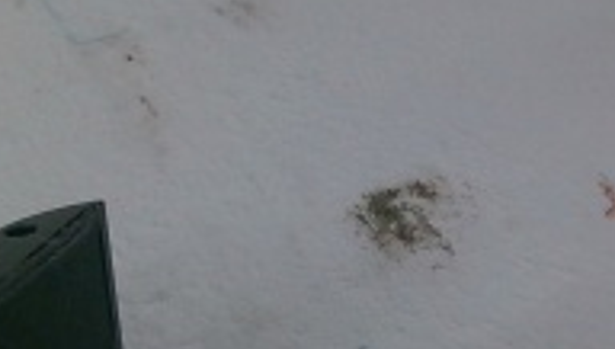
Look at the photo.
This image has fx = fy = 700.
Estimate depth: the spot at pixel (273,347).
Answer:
137 millimetres
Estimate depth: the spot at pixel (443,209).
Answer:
162 millimetres
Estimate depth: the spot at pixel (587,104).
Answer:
190 millimetres
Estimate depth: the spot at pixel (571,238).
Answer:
162 millimetres
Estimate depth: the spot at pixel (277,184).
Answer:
160 millimetres
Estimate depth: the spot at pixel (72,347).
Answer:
85 millimetres
